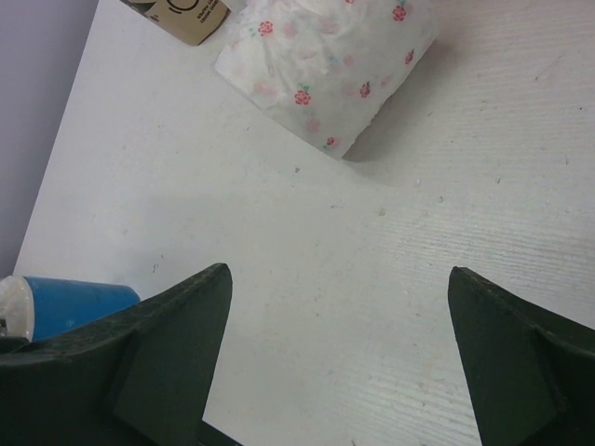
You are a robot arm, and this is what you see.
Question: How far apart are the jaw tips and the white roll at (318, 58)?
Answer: 14.2 cm

